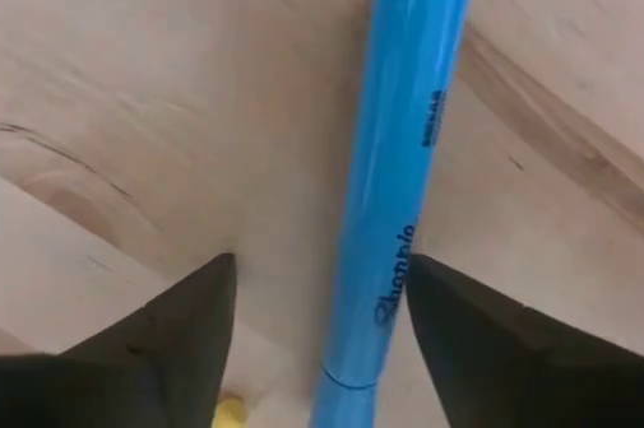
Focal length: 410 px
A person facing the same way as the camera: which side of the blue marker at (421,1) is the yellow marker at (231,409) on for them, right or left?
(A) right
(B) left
B
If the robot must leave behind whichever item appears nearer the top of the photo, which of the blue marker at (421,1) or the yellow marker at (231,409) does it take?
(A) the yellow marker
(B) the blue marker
A
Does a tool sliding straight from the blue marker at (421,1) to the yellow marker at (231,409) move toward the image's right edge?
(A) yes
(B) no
B
